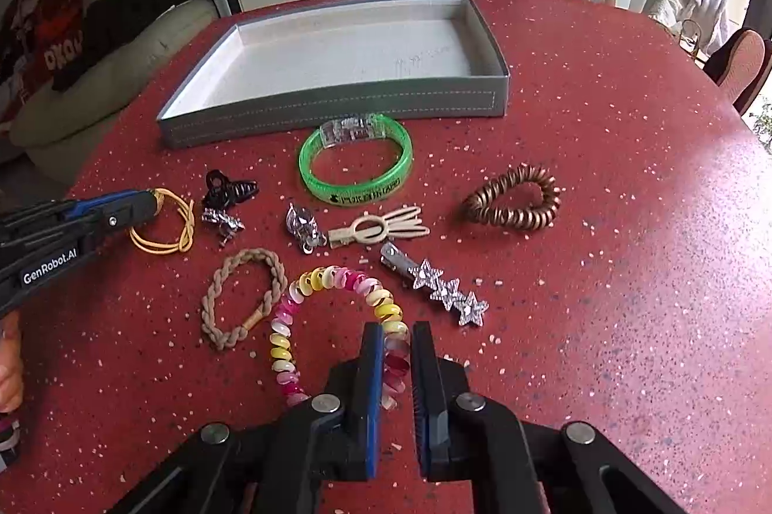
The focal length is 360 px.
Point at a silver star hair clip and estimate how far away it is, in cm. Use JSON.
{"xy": [469, 309], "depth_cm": 16.8}
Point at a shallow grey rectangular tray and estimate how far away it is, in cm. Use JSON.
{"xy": [401, 56], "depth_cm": 31.2}
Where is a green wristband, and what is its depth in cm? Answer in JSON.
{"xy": [359, 127], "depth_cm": 24.3}
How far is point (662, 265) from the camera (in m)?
0.173
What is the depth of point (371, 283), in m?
0.140
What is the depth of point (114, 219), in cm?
16.4
